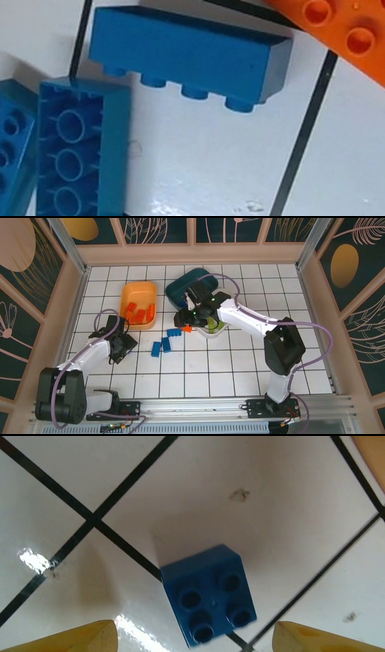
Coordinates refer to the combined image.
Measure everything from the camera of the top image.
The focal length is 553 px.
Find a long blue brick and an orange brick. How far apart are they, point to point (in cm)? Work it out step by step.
Long blue brick: pixel (190, 57), depth ≈ 17.9 cm
Orange brick: pixel (355, 25), depth ≈ 17.3 cm
Difference across the image ≈ 5.2 cm
Depth difference = 17.9 − 17.3 = 0.6 cm
Total distance = √(difference across the image² + depth difference²) = √(5.2² + 0.6²) = 5.2 cm
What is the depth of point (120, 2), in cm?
22.4
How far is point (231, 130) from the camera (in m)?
0.208
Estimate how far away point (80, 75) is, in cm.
23.9
